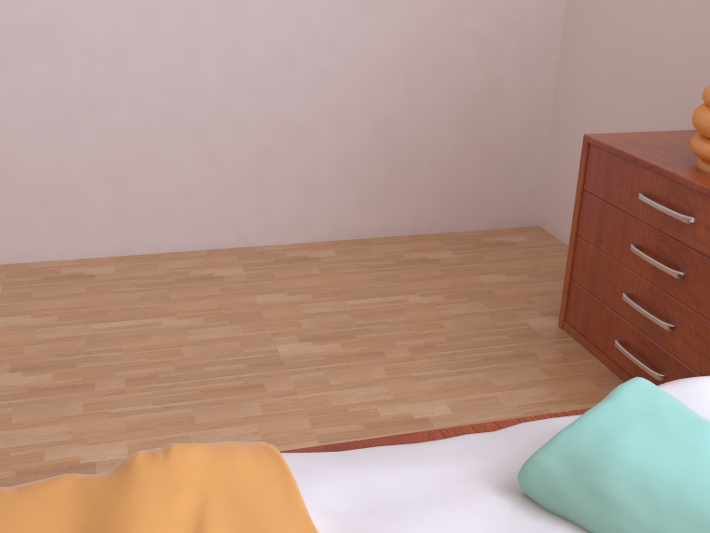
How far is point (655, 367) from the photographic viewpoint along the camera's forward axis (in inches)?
86.2

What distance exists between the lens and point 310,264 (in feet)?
10.0

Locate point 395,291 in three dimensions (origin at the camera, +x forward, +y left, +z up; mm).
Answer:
(2849, -138, -86)

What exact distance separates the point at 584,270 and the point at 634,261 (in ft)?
0.83

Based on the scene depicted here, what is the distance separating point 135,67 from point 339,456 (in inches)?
73.6

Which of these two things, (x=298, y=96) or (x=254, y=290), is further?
(x=298, y=96)

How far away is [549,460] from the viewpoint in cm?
130

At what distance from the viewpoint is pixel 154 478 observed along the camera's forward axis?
129 cm

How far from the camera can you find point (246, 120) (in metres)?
3.01

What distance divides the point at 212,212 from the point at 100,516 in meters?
1.97

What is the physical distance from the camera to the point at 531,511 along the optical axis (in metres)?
1.30

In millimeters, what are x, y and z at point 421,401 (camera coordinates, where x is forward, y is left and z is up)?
(2193, -174, -356)

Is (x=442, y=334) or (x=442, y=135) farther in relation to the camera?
(x=442, y=135)

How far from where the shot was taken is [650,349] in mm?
2201

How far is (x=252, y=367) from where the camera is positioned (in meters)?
2.33

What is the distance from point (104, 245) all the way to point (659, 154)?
1.93 m

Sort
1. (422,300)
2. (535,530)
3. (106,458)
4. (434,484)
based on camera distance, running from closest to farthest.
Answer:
1. (535,530)
2. (434,484)
3. (106,458)
4. (422,300)

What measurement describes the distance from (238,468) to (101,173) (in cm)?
186

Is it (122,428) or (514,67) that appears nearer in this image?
(122,428)

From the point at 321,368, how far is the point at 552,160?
1.56 m

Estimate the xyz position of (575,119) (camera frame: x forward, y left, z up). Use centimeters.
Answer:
(320, -85, 57)

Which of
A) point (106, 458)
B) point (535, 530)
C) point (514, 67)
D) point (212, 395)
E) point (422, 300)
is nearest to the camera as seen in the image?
point (535, 530)

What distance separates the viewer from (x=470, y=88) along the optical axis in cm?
322
